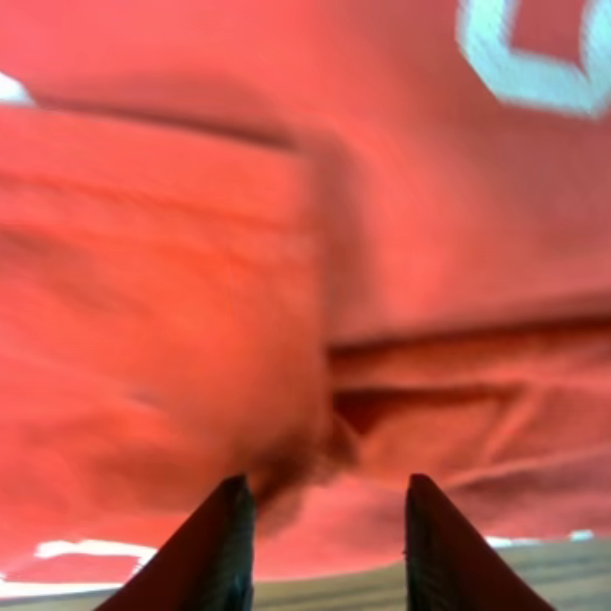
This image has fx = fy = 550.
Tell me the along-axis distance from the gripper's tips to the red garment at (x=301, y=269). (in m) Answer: 0.020 m
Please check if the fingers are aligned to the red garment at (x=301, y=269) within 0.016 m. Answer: No
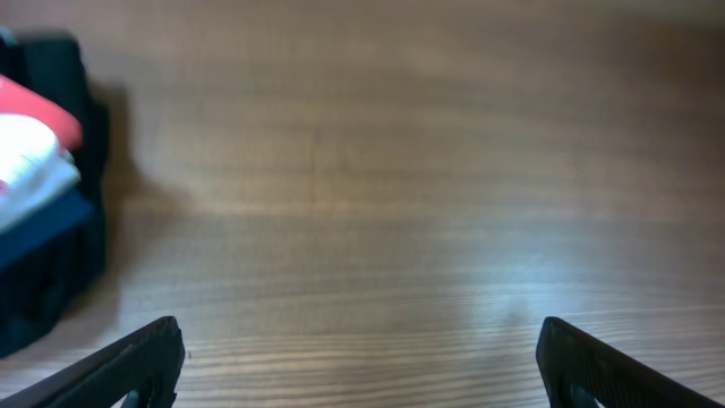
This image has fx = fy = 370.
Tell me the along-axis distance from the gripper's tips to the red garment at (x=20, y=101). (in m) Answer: 0.148 m
